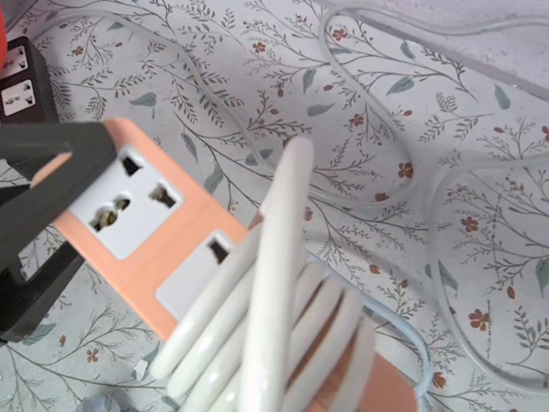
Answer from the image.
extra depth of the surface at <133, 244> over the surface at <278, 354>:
7.4 cm
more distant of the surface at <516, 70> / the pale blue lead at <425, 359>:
the surface at <516, 70>
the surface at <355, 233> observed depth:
37.8 cm
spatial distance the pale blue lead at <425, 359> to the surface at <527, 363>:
8.3 cm
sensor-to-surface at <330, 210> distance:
38.8 cm
